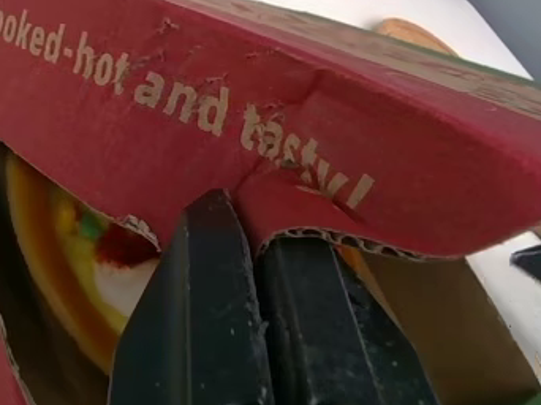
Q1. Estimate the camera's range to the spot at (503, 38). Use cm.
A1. It's about 79 cm away.

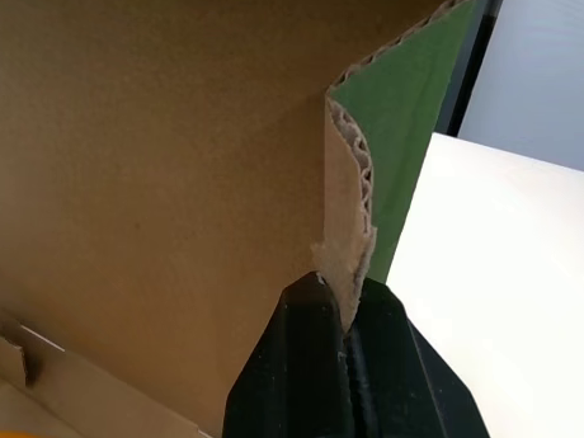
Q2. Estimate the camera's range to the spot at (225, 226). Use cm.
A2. It's about 12 cm away.

